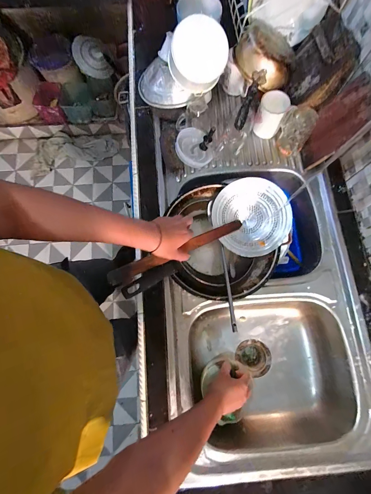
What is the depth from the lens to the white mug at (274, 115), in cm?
69.7
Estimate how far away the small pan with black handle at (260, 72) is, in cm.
64.0
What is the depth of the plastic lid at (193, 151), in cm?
70.2
